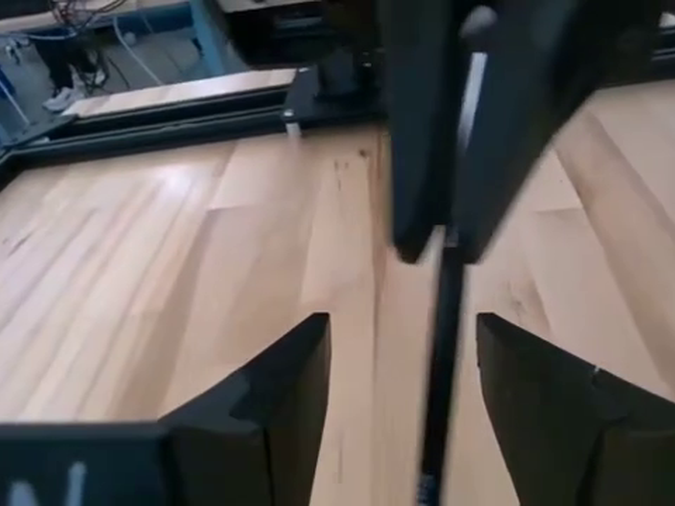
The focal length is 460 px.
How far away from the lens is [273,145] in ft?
1.43

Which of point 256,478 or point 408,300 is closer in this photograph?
point 256,478

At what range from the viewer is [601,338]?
0.22 metres

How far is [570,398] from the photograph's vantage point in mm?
64

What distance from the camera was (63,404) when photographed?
259 mm

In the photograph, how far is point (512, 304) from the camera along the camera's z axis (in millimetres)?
245

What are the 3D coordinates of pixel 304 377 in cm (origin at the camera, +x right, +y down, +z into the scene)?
(-0.5, 2.1, 7.7)

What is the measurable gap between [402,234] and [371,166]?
306 millimetres

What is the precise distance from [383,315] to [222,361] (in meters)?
0.09

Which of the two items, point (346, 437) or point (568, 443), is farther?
point (346, 437)

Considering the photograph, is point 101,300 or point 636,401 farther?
point 101,300

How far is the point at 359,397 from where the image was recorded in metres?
0.22

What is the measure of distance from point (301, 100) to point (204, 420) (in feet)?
1.37

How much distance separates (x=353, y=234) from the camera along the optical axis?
1.042 feet

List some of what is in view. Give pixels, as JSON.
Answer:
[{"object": "dark brush handle", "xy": [442, 367]}]

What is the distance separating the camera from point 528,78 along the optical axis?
7.7 cm

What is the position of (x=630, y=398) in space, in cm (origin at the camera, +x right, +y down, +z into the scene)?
(4.2, 2.1, 6.2)

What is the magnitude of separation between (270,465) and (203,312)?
9.52 inches
